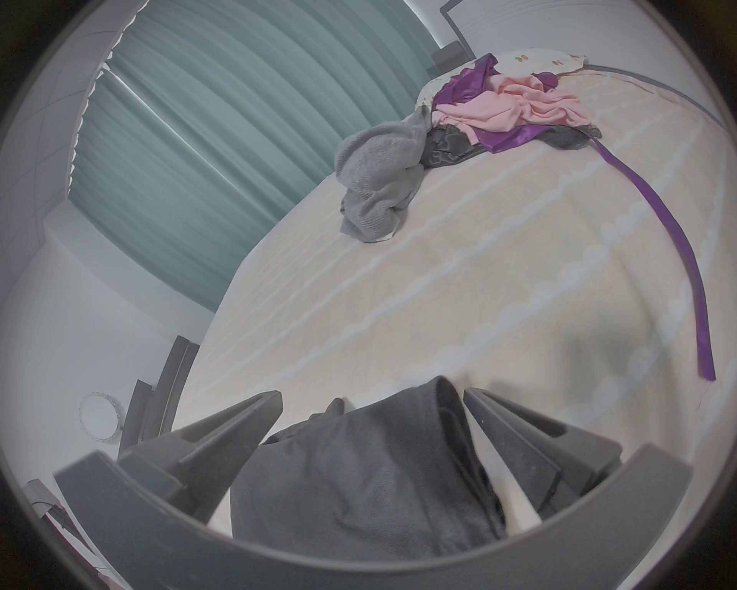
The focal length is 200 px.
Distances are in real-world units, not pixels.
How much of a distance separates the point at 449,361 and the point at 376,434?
71mm

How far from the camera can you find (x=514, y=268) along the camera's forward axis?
0.134 metres

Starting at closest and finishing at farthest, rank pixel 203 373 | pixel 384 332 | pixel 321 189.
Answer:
1. pixel 384 332
2. pixel 203 373
3. pixel 321 189

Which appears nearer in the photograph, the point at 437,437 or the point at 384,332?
the point at 437,437

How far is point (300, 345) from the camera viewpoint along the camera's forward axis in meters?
0.254

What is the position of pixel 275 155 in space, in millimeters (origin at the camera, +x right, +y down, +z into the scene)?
(-641, -965, 1124)

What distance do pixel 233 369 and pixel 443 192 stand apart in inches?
20.18

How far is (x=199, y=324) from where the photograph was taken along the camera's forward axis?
1.898 meters

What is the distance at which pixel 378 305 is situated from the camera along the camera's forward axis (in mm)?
206

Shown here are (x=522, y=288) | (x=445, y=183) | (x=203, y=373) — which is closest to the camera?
(x=522, y=288)

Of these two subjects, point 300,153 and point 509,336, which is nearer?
point 509,336

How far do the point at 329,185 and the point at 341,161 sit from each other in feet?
1.877

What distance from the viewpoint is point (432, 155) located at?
29.5 cm

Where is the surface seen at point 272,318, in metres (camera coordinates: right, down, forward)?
(-0.184, 0.045, 0.361)

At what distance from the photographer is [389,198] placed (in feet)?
0.836

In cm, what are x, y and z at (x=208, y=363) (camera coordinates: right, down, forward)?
(-54.7, 23.1, 54.7)

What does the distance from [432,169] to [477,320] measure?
0.975ft

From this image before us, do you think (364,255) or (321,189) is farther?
(321,189)

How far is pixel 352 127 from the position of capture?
1074mm

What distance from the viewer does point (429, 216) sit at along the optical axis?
0.236 meters

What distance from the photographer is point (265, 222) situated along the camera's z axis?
4.799ft

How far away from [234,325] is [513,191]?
2.265ft

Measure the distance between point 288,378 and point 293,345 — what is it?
0.050m
